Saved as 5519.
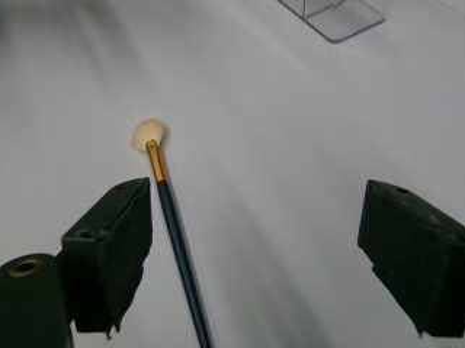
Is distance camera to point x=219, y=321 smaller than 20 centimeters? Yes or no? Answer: Yes.
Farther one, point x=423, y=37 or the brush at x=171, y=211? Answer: Point x=423, y=37.
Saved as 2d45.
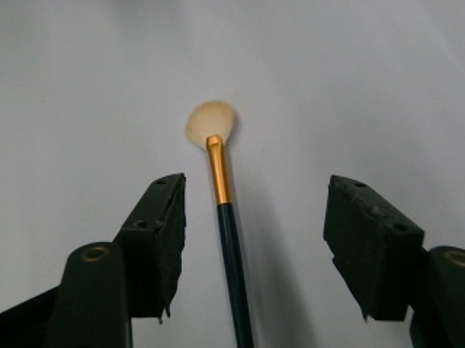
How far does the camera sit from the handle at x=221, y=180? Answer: Roughly 14.8 centimeters.
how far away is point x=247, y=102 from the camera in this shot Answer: Roughly 16.9 centimeters.
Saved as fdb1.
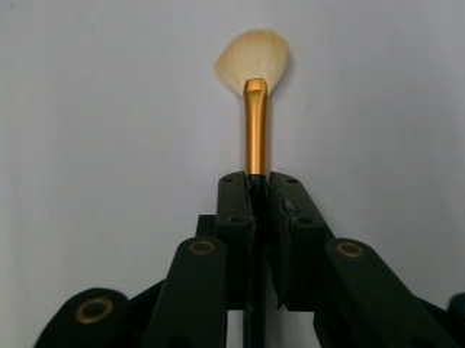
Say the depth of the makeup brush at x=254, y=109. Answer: Roughly 9.4 centimeters.
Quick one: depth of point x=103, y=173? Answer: Roughly 11.5 centimeters.
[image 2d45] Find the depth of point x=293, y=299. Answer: Roughly 13.5 centimeters.
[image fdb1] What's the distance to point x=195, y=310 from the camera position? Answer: Roughly 4.9 centimeters.
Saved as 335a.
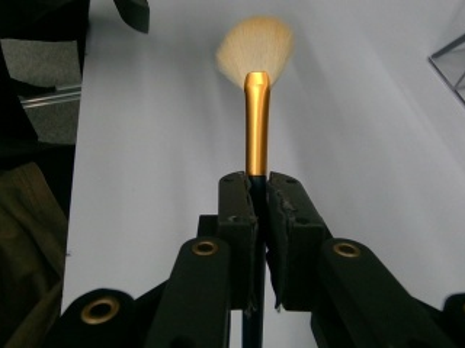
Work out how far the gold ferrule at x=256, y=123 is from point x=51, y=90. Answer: Roughly 128.9 centimeters.
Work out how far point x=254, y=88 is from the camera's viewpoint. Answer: Roughly 8.9 centimeters.
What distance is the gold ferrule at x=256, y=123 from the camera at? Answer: Roughly 9.1 centimeters.
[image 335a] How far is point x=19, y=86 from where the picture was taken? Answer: Roughly 111.0 centimeters.
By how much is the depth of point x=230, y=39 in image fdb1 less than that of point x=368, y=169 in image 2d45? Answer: 3.0 centimeters.
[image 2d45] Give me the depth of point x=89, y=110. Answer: Roughly 17.6 centimeters.
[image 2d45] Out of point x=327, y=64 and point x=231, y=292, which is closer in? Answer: Point x=231, y=292.
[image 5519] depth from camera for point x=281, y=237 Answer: Roughly 18.2 centimeters.
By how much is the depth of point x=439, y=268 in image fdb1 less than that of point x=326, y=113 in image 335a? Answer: 14.3 centimeters.
